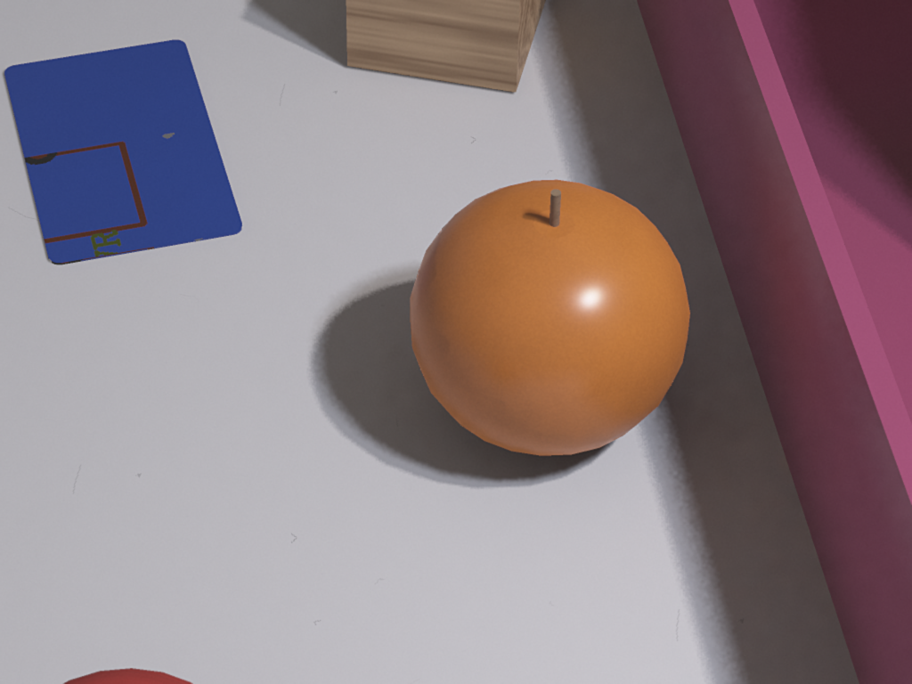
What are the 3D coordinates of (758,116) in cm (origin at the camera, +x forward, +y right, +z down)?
(68.8, 7.6, -5.7)

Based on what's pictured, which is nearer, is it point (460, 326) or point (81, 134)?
point (460, 326)

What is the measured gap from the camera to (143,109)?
2.580 feet

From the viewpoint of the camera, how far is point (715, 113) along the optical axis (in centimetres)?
73.5

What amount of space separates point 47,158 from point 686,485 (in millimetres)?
211

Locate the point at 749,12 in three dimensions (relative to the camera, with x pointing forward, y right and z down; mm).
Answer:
(703, 76, -85)

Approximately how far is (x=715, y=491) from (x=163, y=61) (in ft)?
0.735

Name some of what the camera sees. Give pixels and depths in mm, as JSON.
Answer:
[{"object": "card", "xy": [120, 152], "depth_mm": 773}]

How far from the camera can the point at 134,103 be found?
0.788m

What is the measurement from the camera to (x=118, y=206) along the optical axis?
2.486ft

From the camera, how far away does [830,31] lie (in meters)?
0.812

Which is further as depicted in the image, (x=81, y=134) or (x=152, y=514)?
(x=81, y=134)

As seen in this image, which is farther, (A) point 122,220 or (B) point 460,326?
(A) point 122,220

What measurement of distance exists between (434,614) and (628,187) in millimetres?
163

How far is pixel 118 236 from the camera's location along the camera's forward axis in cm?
74.9

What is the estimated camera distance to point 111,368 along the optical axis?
2.348 feet

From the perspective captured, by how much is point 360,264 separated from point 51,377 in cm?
9.1

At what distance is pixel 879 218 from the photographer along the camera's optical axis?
2.478 ft
